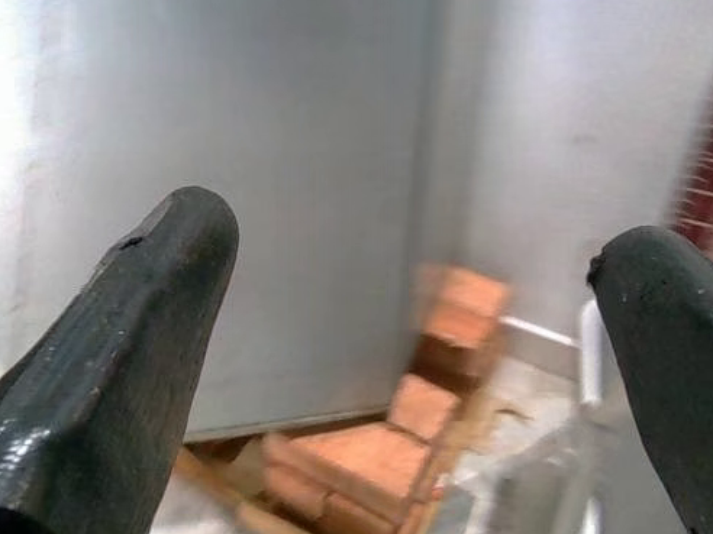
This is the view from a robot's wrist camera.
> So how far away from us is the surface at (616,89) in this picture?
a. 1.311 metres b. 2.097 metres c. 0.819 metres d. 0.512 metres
c
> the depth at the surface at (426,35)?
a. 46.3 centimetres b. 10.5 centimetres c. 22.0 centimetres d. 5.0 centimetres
a
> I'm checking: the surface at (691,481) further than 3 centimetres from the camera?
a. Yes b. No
a
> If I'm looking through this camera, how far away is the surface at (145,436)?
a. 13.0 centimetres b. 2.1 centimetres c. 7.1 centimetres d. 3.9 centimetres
c
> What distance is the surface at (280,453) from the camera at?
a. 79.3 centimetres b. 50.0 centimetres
a
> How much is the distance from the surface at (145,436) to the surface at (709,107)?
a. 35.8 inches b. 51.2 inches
a
